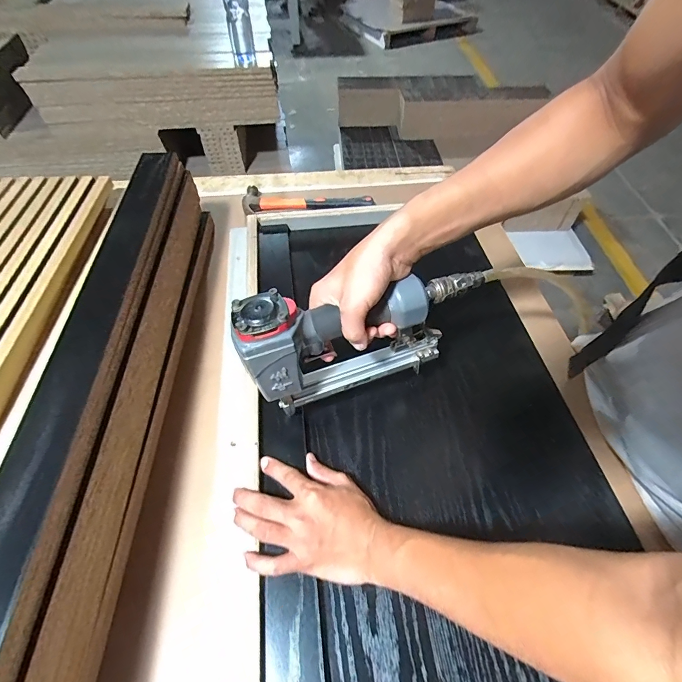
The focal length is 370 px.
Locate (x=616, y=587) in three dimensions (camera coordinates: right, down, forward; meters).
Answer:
(0.148, 0.132, 0.200)

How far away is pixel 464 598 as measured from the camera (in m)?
0.263

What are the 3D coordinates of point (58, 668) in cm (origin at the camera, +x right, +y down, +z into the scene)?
(-22.6, 26.2, 29.9)

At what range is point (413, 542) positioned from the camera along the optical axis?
322 millimetres

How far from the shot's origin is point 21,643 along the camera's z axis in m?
0.260

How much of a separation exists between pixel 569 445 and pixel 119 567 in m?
0.534

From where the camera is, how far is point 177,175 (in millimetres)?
575

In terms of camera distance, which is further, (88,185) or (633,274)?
(633,274)

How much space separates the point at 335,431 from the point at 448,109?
1894 millimetres

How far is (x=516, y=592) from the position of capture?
0.226 metres

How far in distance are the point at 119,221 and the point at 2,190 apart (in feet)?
1.578

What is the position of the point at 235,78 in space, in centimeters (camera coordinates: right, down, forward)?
(-28.6, -70.8, 100.8)

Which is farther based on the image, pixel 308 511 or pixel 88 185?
pixel 88 185

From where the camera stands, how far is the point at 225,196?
2.572 feet

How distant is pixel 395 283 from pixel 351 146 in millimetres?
1727

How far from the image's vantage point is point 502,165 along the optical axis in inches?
13.38

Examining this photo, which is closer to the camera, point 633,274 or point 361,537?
point 361,537

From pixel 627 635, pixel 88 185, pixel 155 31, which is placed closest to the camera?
pixel 627 635

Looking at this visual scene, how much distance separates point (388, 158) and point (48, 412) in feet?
5.950

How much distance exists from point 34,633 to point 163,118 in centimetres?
120.5

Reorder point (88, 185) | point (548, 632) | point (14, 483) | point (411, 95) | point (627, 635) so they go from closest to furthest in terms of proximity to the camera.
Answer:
1. point (627, 635)
2. point (548, 632)
3. point (14, 483)
4. point (88, 185)
5. point (411, 95)

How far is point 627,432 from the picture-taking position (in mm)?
411

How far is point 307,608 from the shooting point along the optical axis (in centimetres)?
35.4
